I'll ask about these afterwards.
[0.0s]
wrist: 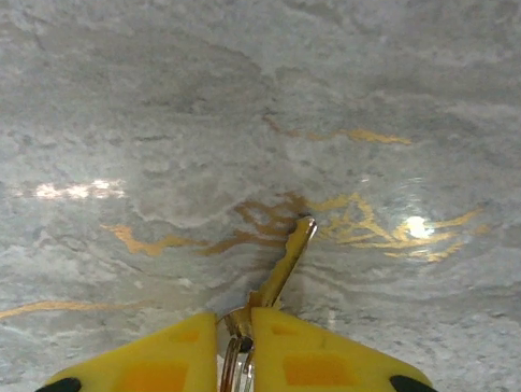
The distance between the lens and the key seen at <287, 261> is 9 cm.
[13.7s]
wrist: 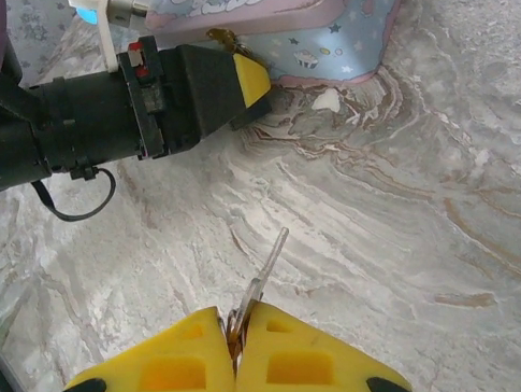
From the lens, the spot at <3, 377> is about 37 cm away.
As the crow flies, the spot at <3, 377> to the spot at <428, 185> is 39 cm.
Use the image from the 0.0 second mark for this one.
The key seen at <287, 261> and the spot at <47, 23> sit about 7 cm from each other.
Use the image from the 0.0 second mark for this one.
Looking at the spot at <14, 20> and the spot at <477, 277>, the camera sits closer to the spot at <14, 20>.
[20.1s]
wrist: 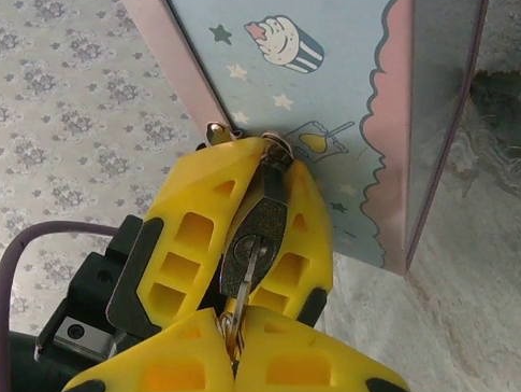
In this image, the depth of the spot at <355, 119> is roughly 10 cm.
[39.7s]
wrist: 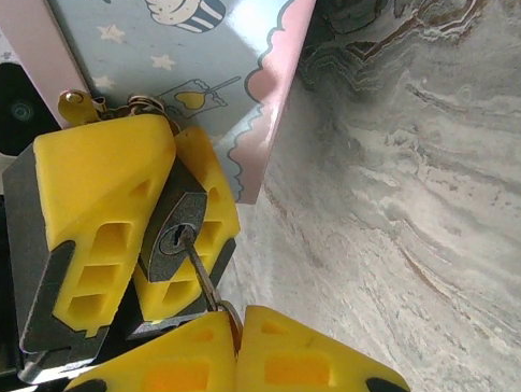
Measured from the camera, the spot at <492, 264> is 11 cm away.
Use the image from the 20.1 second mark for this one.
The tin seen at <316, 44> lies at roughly 9 cm from the camera.
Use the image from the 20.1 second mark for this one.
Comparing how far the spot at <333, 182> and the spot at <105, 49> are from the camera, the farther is the spot at <105, 49>.
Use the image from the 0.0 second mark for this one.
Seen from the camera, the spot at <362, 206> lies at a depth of 9 cm.
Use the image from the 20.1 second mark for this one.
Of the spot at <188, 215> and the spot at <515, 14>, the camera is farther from the spot at <515, 14>.
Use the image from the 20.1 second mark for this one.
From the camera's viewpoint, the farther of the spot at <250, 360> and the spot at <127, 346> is the spot at <127, 346>.
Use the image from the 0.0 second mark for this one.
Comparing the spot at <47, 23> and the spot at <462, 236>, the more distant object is the spot at <462, 236>.
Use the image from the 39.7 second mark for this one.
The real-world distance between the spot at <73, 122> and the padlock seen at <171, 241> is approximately 4 cm.
